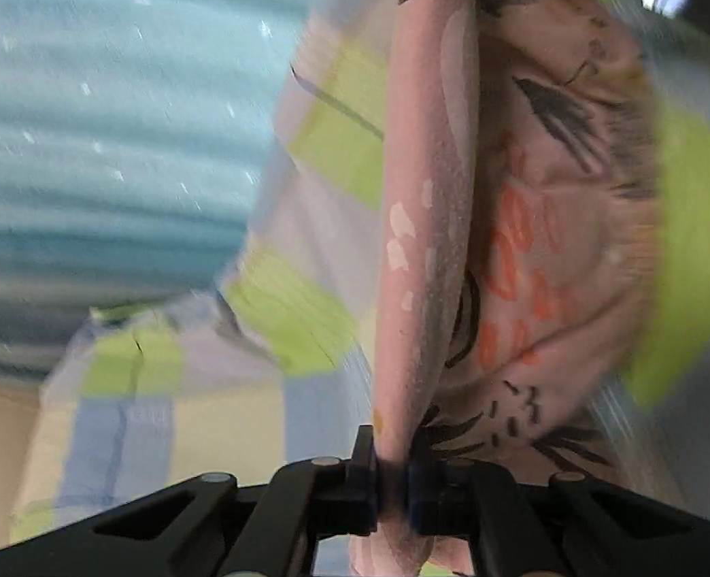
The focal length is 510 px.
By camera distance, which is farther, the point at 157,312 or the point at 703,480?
the point at 157,312

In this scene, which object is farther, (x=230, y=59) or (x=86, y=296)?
(x=86, y=296)

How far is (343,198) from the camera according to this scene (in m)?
0.598

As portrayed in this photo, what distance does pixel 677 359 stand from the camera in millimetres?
242

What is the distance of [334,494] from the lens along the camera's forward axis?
0.097 metres

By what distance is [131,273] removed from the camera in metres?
0.807

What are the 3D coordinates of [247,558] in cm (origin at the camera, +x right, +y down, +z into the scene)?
(-1.7, 3.9, 6.8)

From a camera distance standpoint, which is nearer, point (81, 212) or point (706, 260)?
point (706, 260)

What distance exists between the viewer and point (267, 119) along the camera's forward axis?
725 mm

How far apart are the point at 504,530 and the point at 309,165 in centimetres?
55.6

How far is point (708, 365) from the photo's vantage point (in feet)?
0.725

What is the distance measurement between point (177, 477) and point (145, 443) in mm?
66

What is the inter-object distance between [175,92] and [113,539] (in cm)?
71.4

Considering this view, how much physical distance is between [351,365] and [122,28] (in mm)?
563

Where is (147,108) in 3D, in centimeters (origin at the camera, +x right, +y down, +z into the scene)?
(-30.2, -26.3, 67.3)

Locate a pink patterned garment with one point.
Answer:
(431, 265)

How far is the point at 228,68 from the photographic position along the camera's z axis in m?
0.663

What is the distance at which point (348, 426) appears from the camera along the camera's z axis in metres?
0.612
